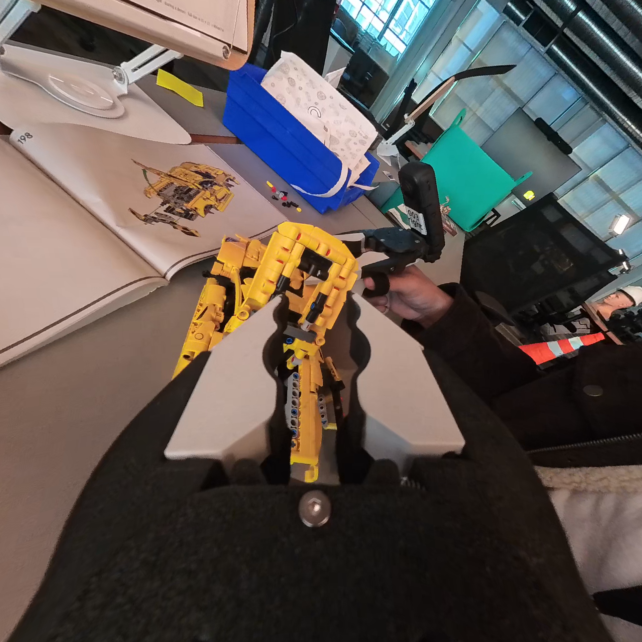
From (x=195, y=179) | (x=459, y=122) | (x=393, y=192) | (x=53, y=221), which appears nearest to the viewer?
(x=53, y=221)

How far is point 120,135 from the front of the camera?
1.064 feet

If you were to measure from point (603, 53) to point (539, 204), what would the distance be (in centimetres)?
492.1

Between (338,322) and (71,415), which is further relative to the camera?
(338,322)

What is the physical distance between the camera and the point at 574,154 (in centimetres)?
495.9

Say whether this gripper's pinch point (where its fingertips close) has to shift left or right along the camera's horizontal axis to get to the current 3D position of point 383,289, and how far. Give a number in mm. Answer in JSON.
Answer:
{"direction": "right", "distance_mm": 74}

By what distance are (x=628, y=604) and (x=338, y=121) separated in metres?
0.746

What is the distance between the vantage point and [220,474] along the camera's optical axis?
6.2 cm

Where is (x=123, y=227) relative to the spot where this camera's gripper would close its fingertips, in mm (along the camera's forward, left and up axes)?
(103, 187, 75)

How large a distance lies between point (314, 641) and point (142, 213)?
34.5 centimetres

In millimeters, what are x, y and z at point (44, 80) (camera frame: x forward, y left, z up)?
(317, 325, 283)

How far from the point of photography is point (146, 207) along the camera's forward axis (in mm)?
290

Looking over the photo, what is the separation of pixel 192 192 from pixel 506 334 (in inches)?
124.82

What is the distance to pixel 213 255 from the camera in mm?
299

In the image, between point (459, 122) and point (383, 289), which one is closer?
point (383, 289)

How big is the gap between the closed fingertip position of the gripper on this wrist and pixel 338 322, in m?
0.230

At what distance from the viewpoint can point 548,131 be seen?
464.1cm

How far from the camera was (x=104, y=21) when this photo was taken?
24.5cm

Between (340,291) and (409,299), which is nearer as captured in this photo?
(340,291)

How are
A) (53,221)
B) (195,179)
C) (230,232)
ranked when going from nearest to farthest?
(53,221)
(230,232)
(195,179)

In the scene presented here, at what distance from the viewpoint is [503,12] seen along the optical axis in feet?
14.723

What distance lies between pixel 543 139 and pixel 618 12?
1.629 m

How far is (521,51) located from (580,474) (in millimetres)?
7357

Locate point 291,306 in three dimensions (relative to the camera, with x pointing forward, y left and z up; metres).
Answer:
(0.214, 0.024, 0.012)

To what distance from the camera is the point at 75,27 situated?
160.8 cm

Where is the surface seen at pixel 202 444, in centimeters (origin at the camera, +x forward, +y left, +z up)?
(6.4, 2.8, -3.0)

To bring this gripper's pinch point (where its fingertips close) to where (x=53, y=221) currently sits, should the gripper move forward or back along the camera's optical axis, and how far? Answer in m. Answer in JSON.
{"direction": "forward", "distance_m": 0.068}
